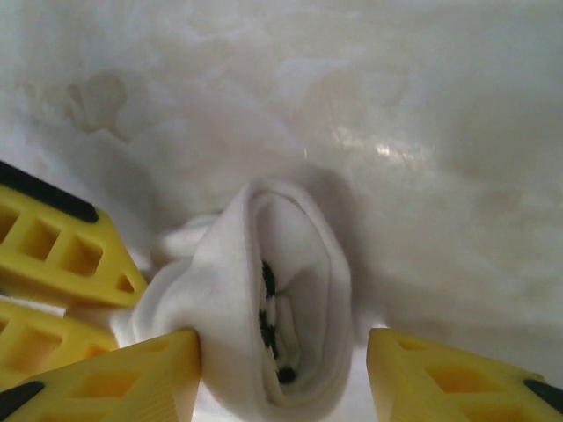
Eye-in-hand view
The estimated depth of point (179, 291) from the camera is 88 millimetres.
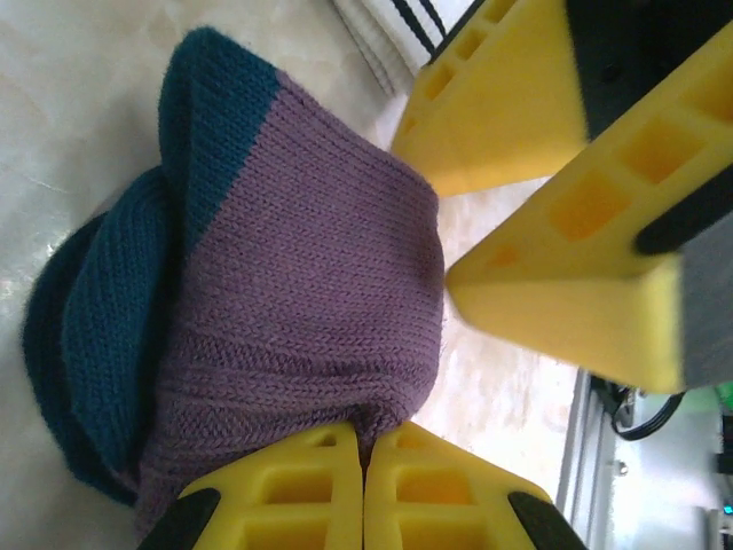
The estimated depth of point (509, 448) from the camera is 218 millimetres.
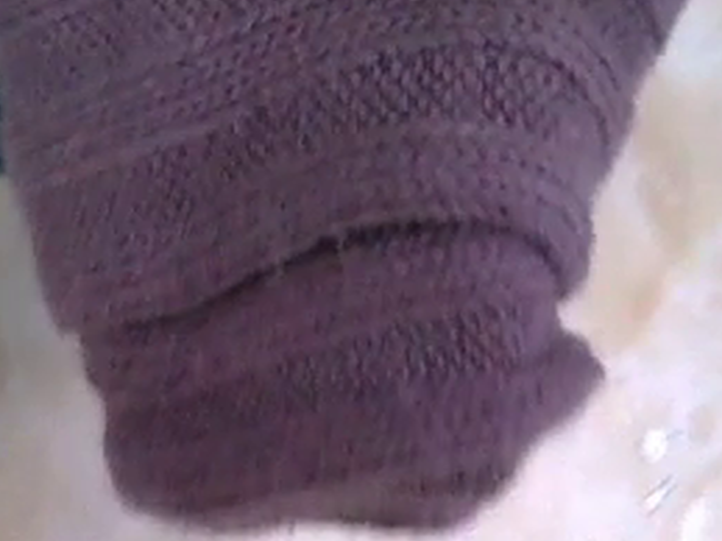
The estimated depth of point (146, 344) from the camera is 93 millimetres.
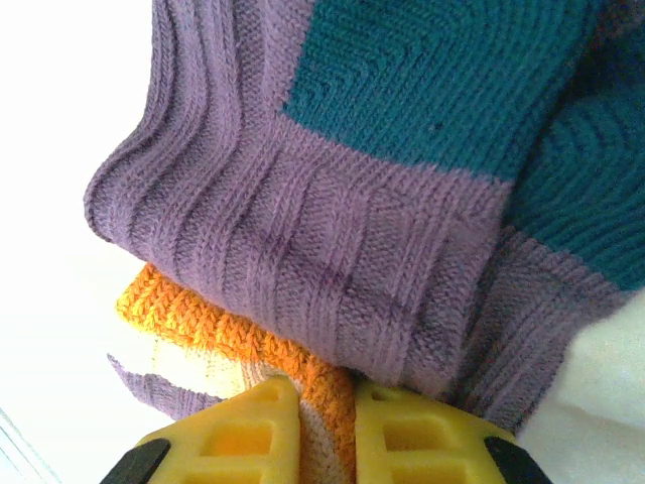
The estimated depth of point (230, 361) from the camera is 81 millimetres.
